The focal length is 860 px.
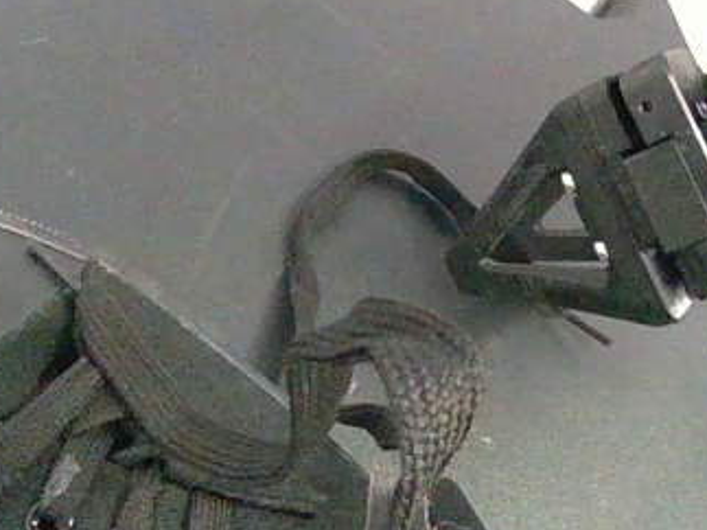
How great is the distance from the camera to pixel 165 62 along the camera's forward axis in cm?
30.7

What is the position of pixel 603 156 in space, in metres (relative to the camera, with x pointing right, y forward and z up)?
(0.065, 0.220, 0.028)

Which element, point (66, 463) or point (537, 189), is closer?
point (66, 463)

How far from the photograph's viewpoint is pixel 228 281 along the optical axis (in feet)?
0.888

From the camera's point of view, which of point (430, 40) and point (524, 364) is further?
point (430, 40)

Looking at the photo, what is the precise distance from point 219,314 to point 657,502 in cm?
15.8

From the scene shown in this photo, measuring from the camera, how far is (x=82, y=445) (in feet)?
0.601

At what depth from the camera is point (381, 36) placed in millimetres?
357

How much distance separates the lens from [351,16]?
356 millimetres

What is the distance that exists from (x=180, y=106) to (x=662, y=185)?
0.167 metres

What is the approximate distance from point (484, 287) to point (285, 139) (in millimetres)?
90

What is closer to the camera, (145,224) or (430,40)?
(145,224)

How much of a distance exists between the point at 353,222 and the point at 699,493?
0.152m

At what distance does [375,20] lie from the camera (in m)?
0.360

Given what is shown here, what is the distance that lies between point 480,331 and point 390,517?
214mm

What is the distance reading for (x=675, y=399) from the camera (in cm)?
31.2

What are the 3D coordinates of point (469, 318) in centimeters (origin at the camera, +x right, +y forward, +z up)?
(4.0, 29.7, -1.8)

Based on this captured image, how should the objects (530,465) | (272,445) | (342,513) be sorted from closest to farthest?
(342,513), (272,445), (530,465)

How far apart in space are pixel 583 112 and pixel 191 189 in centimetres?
13.0

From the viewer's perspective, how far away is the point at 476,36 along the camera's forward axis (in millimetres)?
380

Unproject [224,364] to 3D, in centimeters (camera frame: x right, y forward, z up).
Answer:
(-3.2, 22.0, -2.5)

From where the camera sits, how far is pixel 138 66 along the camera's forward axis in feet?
0.990

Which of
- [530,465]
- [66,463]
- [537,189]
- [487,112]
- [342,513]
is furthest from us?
[487,112]
